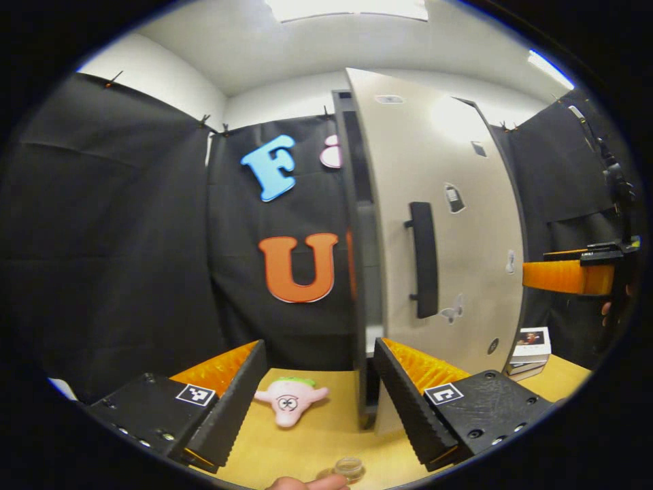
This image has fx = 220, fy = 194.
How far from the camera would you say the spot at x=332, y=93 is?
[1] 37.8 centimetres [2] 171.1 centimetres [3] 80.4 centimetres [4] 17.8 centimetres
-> [1] 37.8 centimetres
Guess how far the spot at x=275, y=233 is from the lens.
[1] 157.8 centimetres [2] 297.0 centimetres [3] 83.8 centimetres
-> [3] 83.8 centimetres
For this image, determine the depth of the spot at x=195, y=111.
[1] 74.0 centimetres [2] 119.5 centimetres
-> [2] 119.5 centimetres
